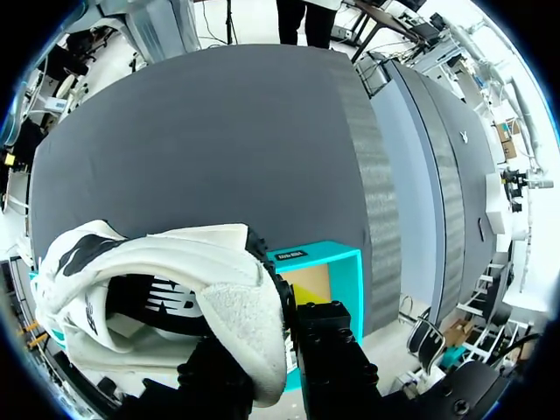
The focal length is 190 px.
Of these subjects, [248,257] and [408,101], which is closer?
[248,257]

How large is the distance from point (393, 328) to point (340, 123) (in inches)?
76.07

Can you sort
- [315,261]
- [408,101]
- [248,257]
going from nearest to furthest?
[248,257] → [315,261] → [408,101]

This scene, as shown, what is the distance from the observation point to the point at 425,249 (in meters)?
0.632

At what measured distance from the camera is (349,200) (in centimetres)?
43.4

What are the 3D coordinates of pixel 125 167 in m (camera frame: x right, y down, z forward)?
(-0.401, -0.123, 0.350)

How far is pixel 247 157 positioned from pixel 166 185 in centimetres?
20.1

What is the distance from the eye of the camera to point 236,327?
0.060 meters

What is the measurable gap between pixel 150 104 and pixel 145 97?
0.147 ft

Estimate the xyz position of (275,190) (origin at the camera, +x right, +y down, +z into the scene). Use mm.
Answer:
(-7, -54, 407)

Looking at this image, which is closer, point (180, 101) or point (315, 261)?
point (315, 261)

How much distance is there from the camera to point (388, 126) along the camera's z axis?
740mm

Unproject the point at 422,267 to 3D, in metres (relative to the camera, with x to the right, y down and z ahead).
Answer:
(0.679, 0.250, 0.653)

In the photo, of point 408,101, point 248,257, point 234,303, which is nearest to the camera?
point 234,303

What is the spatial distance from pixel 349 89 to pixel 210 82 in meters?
0.420

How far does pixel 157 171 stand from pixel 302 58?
1.815 ft

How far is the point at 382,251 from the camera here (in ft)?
1.479

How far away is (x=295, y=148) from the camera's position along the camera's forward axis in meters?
0.419

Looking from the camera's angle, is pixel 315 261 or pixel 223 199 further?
pixel 223 199

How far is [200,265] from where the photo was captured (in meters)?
0.076

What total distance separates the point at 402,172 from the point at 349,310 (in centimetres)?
72.3

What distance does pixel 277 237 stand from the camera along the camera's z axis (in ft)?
1.327

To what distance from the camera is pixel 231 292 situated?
68 millimetres
